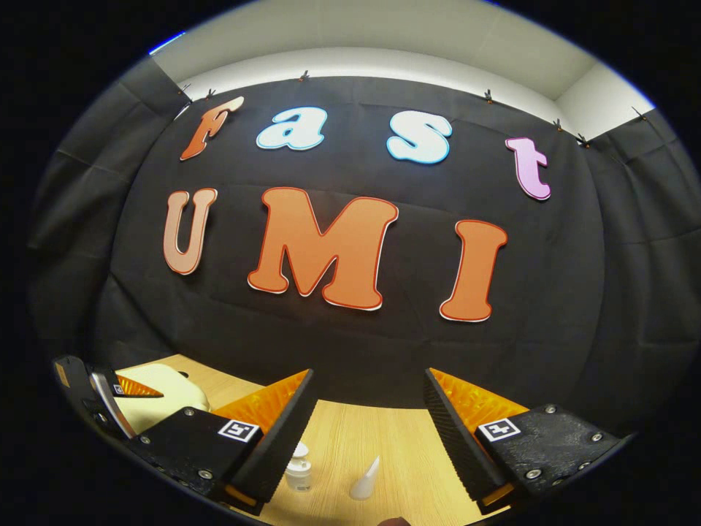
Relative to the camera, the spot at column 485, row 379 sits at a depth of 553 mm.
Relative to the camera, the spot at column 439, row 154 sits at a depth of 555 mm.
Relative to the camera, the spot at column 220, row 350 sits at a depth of 621 mm.
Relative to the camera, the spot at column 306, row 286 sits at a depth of 581 mm.
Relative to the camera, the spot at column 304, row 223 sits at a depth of 577 mm.
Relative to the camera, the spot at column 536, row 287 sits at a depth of 532 mm.
